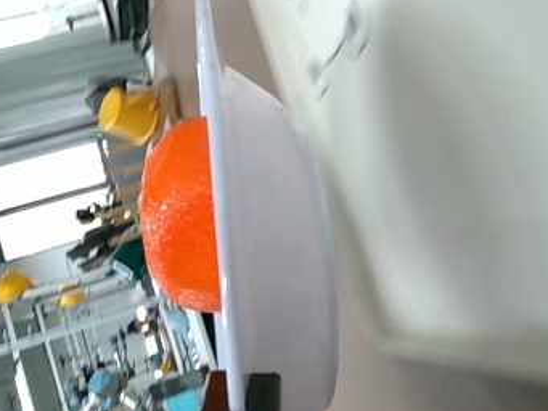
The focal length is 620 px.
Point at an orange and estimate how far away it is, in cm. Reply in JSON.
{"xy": [177, 211], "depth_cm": 20.6}
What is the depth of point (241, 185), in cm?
16.7
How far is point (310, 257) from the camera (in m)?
0.18
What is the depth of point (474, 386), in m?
0.30
